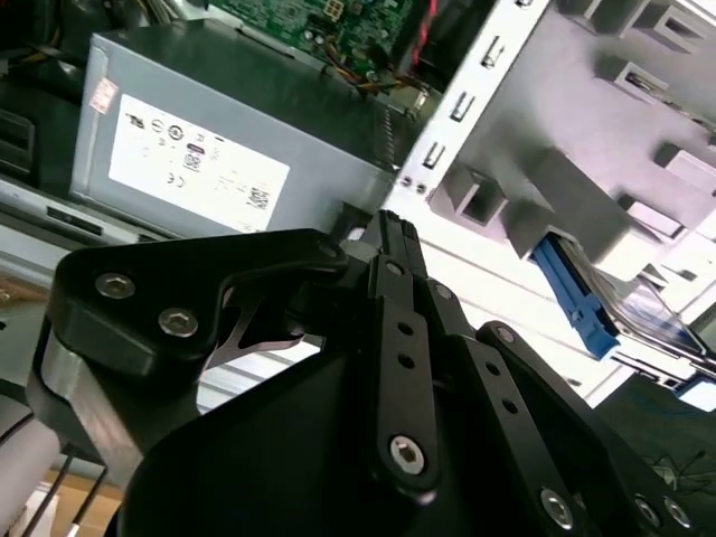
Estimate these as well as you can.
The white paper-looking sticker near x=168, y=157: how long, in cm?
around 7.8 cm
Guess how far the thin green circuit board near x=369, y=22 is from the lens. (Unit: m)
around 0.294 m
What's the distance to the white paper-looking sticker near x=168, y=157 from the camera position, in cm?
around 20.4 cm
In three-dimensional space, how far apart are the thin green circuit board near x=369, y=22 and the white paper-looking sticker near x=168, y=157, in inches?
around 6.8 in
